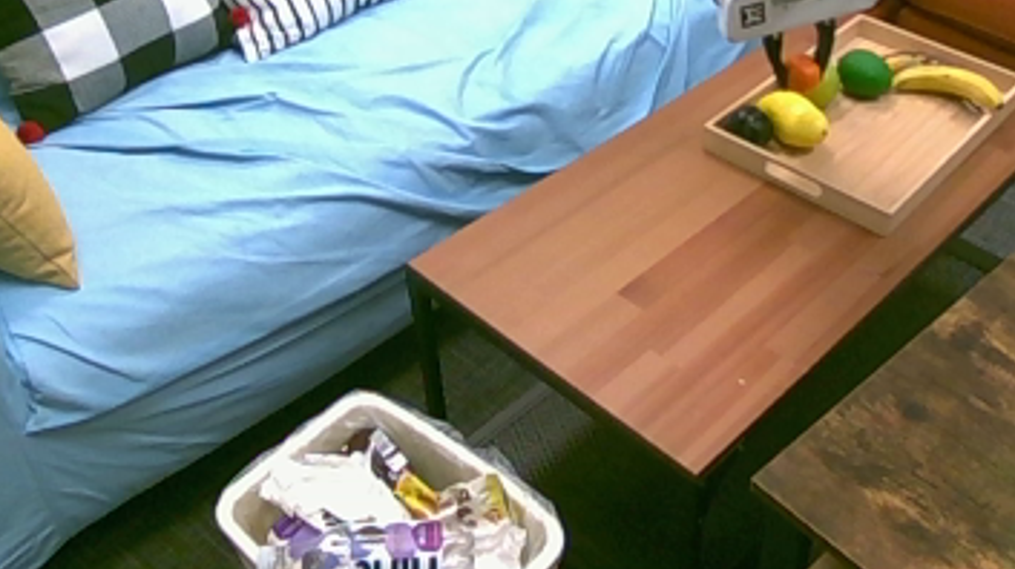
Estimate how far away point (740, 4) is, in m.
1.359
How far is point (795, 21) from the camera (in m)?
1.392
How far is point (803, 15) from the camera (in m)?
1.391
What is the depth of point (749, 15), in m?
1.372
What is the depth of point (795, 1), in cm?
137.7
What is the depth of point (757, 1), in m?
1.366
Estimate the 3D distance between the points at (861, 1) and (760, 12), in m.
0.130
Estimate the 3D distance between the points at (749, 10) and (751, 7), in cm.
0.5
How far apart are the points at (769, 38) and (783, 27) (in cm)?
2.5
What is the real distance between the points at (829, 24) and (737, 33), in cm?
12.3
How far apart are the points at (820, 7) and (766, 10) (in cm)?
7.1
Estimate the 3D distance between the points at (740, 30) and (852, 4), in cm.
14.4
